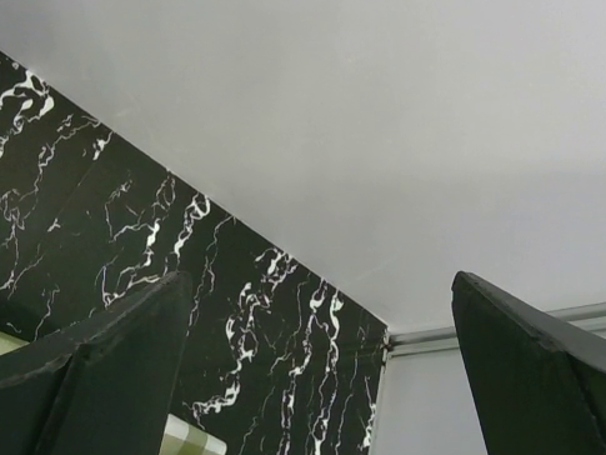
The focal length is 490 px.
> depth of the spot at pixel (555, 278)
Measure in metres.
0.589 metres.
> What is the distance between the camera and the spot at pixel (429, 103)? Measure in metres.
0.420 metres.
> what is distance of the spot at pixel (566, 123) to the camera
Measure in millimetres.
400 millimetres.
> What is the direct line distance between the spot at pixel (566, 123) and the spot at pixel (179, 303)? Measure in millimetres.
382 millimetres.
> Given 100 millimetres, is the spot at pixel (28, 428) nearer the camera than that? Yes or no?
Yes.
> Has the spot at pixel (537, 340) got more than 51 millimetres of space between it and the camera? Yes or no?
Yes.
